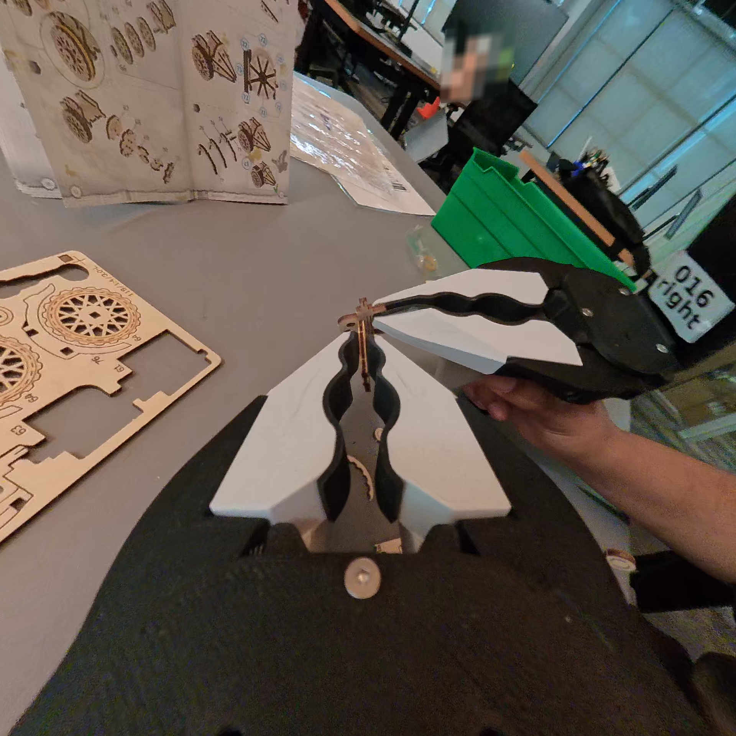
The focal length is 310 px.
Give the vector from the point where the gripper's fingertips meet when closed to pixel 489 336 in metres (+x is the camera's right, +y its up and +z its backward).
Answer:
(0.057, 0.001, 0.006)

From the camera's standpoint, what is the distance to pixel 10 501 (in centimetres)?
10.0

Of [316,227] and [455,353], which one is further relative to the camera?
[316,227]

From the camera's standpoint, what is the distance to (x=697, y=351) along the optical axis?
0.161 meters

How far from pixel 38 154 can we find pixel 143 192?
1.75 inches

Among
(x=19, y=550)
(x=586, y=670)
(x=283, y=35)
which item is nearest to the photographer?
(x=586, y=670)

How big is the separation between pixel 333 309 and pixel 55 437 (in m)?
0.169

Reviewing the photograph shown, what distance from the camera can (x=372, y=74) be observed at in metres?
4.169

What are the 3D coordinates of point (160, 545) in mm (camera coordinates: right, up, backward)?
(-39, -33, -58)

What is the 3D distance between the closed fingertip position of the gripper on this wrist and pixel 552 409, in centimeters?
13.1

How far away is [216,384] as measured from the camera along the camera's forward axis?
160 millimetres

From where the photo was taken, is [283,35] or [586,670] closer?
[586,670]

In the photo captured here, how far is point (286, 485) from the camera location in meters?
0.069

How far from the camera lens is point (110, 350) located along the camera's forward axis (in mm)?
140

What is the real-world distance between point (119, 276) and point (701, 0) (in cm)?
700.9

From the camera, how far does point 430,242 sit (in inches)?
16.44

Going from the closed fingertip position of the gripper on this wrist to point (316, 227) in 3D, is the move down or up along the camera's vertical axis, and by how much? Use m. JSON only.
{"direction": "up", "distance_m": 0.117}

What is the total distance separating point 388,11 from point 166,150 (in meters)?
3.304

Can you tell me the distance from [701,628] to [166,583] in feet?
7.806

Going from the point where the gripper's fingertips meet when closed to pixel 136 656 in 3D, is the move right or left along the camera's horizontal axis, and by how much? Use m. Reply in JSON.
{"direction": "left", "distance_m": 0.032}

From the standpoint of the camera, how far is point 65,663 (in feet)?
0.151

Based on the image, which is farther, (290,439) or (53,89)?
(53,89)

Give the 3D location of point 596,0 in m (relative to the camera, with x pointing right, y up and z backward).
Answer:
(3.167, 5.083, -4.277)

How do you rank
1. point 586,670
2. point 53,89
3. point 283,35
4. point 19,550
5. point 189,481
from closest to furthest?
point 586,670 < point 189,481 < point 19,550 < point 53,89 < point 283,35

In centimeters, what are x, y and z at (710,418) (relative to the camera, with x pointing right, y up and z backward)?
(350.4, -51.9, -315.6)

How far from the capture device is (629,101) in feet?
15.226

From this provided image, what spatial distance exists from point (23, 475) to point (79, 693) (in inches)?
3.97
